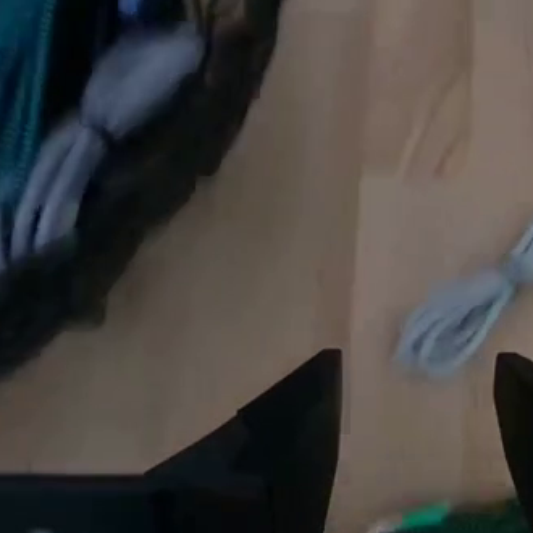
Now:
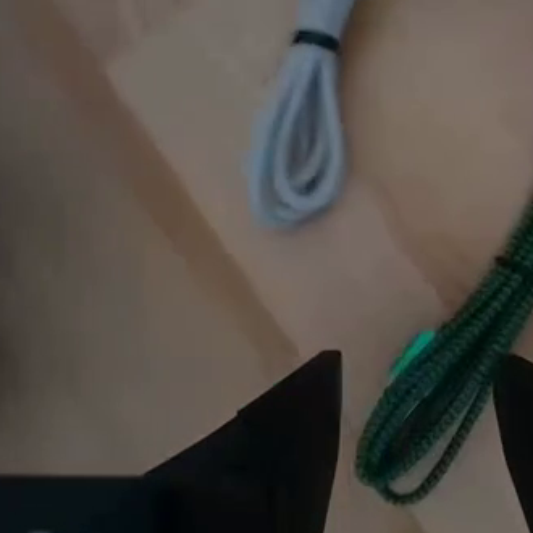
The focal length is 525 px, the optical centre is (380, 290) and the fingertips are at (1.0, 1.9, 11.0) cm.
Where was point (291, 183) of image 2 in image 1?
[434, 348]
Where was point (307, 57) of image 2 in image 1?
[498, 283]
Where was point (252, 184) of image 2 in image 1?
[410, 334]
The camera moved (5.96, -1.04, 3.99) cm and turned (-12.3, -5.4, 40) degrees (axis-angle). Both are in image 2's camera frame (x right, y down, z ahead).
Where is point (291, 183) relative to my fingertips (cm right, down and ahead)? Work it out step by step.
In image 1: (434, 348)
Lens distortion: small
Corrected for the turn = (434, 348) rotated by (12.3, 5.4, -40) degrees = (468, 177)
Shift in x = 468 - 291 = 177 px
Pixels from centre = 468 - 380 = 88 px
Depth = (focal length * move right - pixels from centre * move ahead) / shift = (525 * 5.96 - 88 * 3.99) / 177 = (3129 - 351.12) / 177 = 2777.88 / 177 = 15.7 cm
Right of the camera = (x - centre x) * depth / focal length = (291 - 380) * 15.7 / 525 = -2.7 cm
Down from the camera = (y - centre y) * depth / focal length = (183 - 290) * 15.7 / 525 = -3.2 cm
From the fingertips = (right, down, depth) - fingertips = (-2.7, -3.2, 15.7) - (1.0, 1.9, 11.0) = (-3.7, -5.1, 4.7) cm
Would the fingertips close on that exact spot? no
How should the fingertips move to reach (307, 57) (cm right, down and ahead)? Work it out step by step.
In image 1: (498, 283)
Lens distortion: small
Corrected for the turn = (498, 283) rotated by (12.3, 5.4, -40) degrees = (479, 78)
Shift in x = 479 - 307 = 172 px
Pixels from centre = 479 - 380 = 99 px
Depth = (focal length * move right - pixels from centre * move ahead) / shift = (525 * 5.96 - 99 * 3.99) / 172 = (3129 - 395.01) / 172 = 2733.99 / 172 = 15.9 cm
Right of the camera = (x - centre x) * depth / focal length = (307 - 380) * 15.9 / 525 = -2.2 cm
Down from the camera = (y - centre y) * depth / focal length = (57 - 290) * 15.9 / 525 = -7.1 cm
From the fingertips = (right, down, depth) - fingertips = (-2.2, -7.1, 15.9) - (1.0, 1.9, 11.0) = (-3.2, -9.0, 4.9) cm
Would the fingertips close on that exact spot? no
